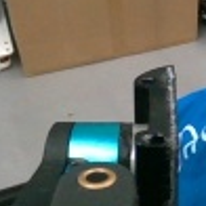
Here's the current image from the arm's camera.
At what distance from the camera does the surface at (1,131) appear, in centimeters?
154.8cm
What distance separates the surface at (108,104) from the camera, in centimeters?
160.9cm
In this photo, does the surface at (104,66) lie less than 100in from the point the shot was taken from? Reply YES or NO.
YES
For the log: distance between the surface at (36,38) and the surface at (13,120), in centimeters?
31.9cm
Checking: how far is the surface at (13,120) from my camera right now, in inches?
62.2in
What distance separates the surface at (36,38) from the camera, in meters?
1.693m
